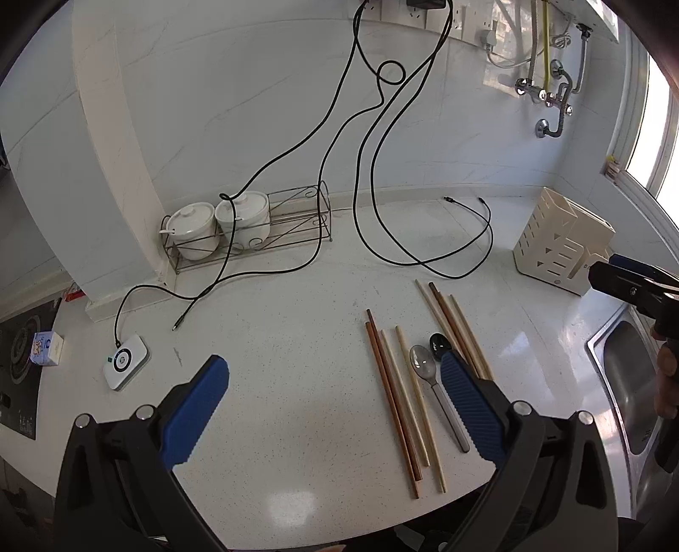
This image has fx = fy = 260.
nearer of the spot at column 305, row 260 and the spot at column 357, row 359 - The spot at column 357, row 359.
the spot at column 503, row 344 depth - 34.1 cm.
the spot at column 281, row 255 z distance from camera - 46.4 cm.
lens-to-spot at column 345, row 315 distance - 38.4 cm.
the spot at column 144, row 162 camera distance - 34.5 cm.
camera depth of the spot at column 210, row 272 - 43.9 cm.
